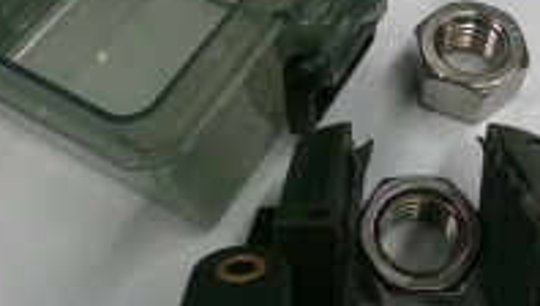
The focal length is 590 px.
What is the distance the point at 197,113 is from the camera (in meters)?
0.09

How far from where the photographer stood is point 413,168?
114 millimetres

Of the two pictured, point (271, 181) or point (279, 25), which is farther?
point (271, 181)

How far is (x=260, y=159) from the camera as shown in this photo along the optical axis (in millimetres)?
116

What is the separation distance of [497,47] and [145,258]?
8.0 cm

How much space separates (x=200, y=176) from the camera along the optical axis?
0.10 meters

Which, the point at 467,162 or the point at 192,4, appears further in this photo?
the point at 192,4

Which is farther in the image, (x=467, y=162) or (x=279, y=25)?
(x=467, y=162)

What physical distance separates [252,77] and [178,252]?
3.9 centimetres

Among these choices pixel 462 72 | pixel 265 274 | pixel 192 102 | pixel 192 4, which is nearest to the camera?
pixel 265 274

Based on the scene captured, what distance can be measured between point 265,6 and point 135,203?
51mm

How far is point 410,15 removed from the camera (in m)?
0.13

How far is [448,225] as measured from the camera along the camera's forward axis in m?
0.09

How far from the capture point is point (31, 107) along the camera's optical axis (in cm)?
8.8

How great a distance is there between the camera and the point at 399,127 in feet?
0.39

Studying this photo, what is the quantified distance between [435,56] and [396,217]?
0.112ft

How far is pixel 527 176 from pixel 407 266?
0.106 ft

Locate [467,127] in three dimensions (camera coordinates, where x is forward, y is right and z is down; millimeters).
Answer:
(116, 40, -5)

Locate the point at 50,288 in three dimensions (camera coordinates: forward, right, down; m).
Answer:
(0.114, -0.039, 0.025)

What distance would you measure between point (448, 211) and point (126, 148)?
0.05 metres

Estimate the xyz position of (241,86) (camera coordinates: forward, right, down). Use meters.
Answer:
(0.092, -0.004, -0.010)

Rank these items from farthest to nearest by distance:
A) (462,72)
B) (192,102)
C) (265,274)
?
1. (462,72)
2. (192,102)
3. (265,274)

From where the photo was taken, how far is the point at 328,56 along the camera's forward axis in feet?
0.32
